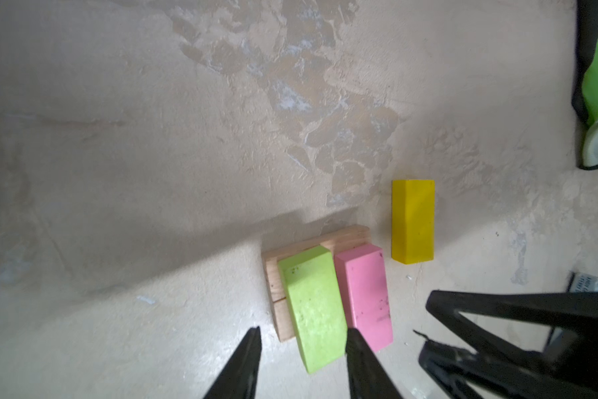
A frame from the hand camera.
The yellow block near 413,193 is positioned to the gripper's right.
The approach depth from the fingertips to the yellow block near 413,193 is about 9 centimeters.
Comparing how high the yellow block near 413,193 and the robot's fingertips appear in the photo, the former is higher.
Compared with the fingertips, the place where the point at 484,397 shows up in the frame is lower.
